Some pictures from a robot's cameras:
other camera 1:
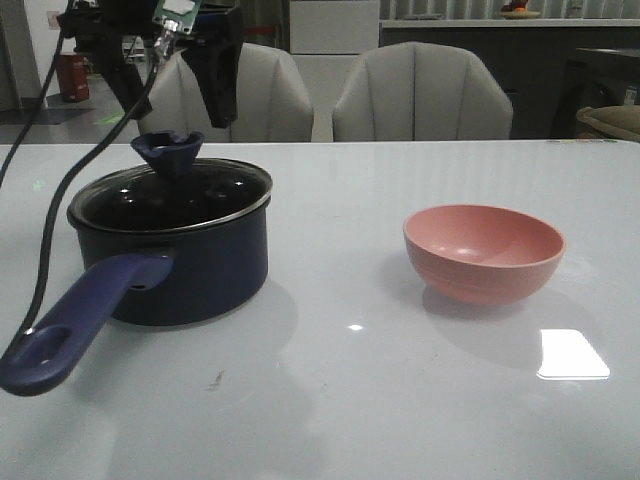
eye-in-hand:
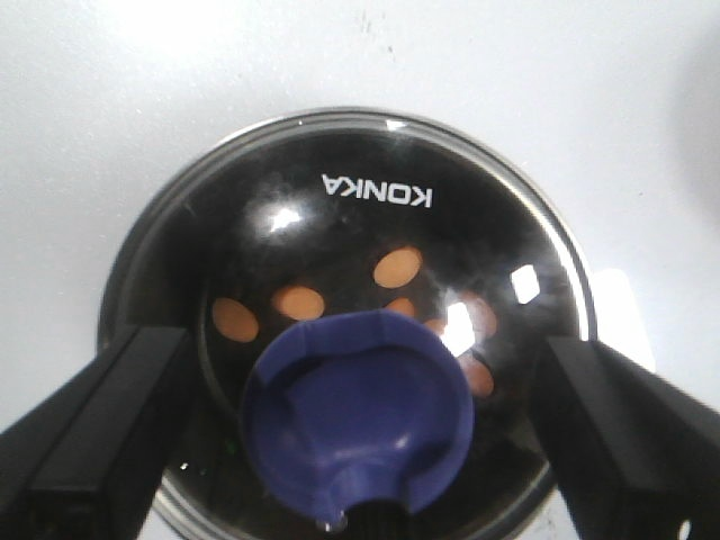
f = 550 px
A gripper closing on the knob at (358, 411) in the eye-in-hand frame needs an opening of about 2.4 inches.
